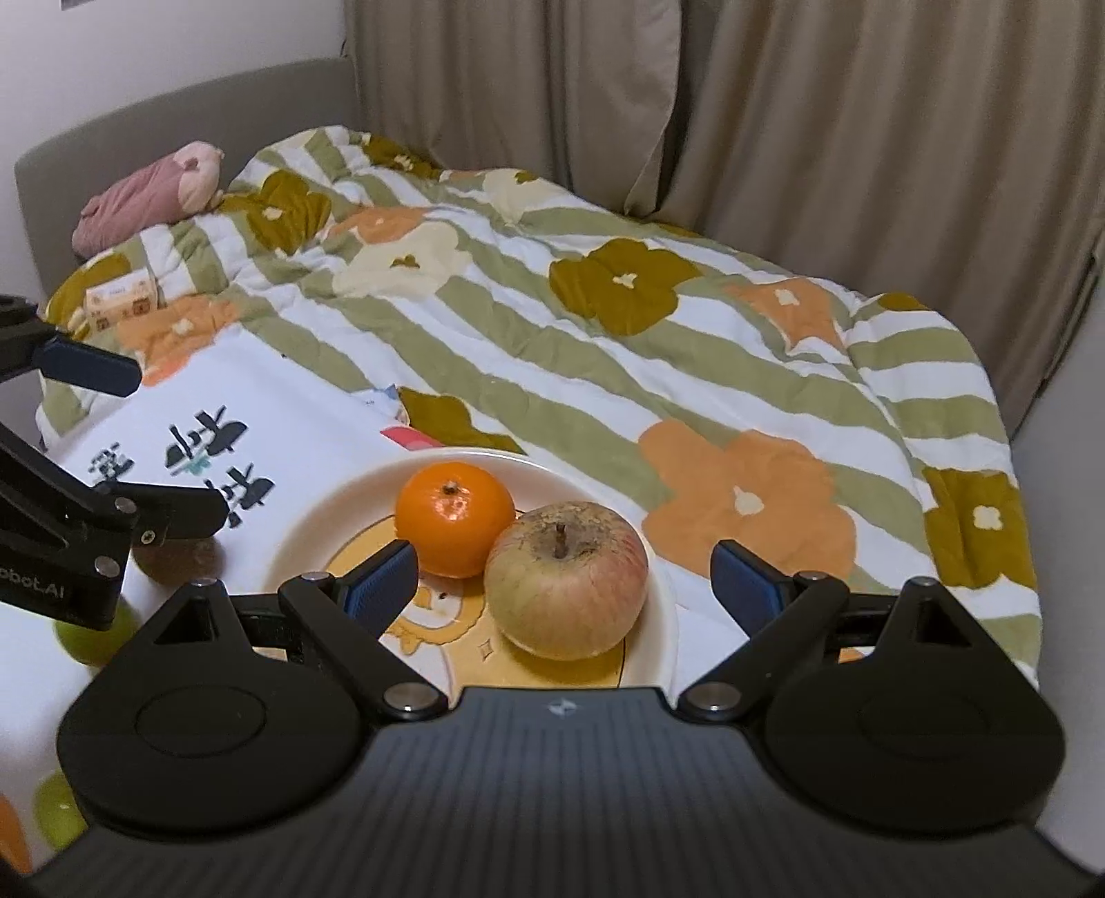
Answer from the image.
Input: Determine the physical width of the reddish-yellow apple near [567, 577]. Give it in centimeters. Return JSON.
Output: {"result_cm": 6.9}
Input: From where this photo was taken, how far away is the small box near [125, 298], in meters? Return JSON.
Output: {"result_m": 0.663}
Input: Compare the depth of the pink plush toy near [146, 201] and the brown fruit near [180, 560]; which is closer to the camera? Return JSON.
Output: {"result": "brown fruit"}
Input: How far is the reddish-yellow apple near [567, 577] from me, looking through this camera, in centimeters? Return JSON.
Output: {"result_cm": 19.7}
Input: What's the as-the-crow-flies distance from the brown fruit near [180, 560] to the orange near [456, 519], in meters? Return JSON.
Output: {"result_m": 0.163}
